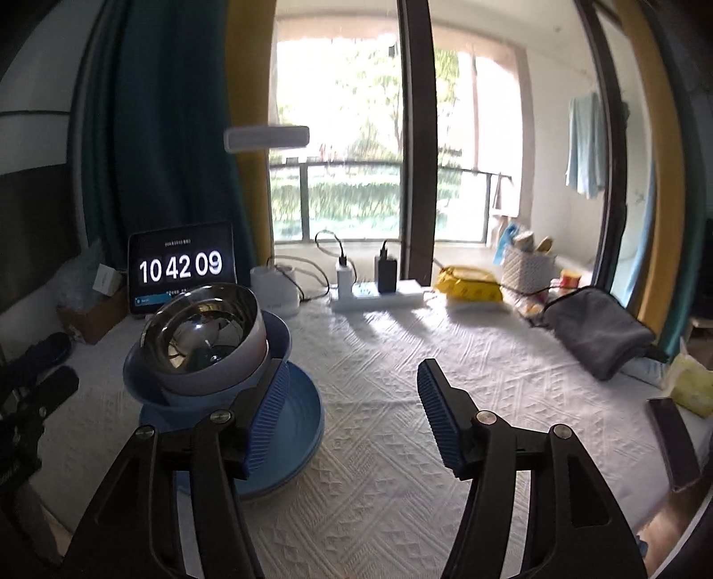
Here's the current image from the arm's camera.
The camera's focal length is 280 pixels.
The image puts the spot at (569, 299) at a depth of 0.40 m.
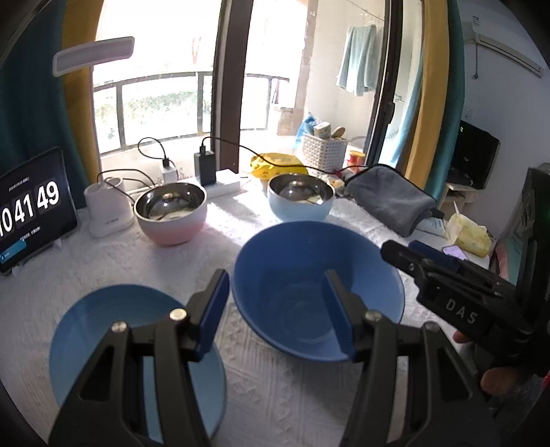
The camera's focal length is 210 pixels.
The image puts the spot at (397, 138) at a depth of 1.07 m.
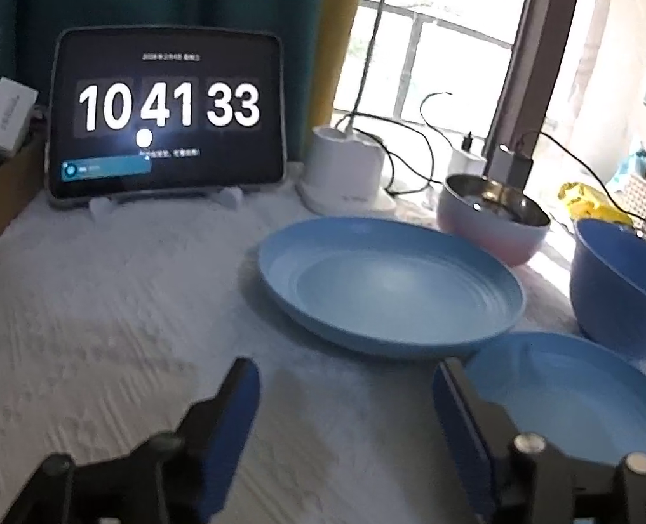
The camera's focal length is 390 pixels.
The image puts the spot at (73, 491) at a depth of 0.06 m.
